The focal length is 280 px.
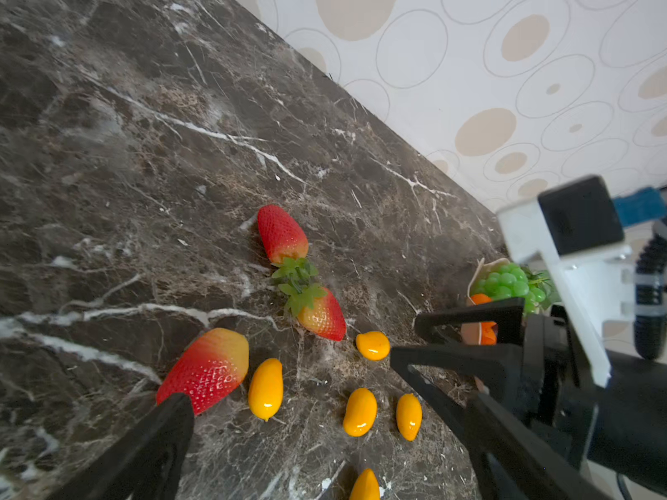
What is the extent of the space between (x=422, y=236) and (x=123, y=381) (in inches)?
15.97

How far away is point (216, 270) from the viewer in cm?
22.8

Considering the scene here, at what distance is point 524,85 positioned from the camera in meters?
0.465

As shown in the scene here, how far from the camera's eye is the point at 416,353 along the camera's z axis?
18.7 centimetres

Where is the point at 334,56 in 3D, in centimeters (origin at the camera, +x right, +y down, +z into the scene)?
(0.1, -27.7, 42.7)

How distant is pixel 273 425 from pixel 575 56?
61.0cm

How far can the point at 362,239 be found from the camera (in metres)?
0.358

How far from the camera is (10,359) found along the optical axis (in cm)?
14.3

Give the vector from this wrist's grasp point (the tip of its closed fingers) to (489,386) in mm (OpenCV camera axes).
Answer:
(86, 17, 57)

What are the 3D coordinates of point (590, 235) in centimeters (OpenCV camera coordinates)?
(12.2, -0.6, 13.5)

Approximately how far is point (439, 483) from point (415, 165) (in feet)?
1.457

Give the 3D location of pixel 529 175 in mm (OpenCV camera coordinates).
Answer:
(437, -156, 633)

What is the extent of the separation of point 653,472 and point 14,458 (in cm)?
30.2

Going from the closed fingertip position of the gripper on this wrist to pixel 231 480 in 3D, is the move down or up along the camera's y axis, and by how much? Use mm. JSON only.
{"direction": "down", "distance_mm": 95}

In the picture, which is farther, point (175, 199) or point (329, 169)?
point (329, 169)

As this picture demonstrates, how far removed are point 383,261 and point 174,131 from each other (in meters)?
0.266

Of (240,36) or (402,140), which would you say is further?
(402,140)

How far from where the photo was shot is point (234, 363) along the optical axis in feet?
0.609

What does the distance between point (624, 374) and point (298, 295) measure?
8.03 inches

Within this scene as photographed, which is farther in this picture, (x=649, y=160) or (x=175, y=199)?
(x=649, y=160)

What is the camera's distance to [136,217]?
202mm

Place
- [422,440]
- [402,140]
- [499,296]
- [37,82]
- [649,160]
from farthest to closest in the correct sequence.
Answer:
[649,160] → [402,140] → [499,296] → [422,440] → [37,82]

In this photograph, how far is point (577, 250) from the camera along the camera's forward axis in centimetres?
13.8

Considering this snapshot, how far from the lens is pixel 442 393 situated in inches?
7.20

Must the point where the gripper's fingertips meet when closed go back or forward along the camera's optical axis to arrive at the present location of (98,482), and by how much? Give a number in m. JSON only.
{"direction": "back", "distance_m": 0.035}

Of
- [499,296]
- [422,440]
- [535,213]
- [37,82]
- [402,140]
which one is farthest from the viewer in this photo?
[402,140]

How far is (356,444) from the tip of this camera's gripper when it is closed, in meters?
0.200
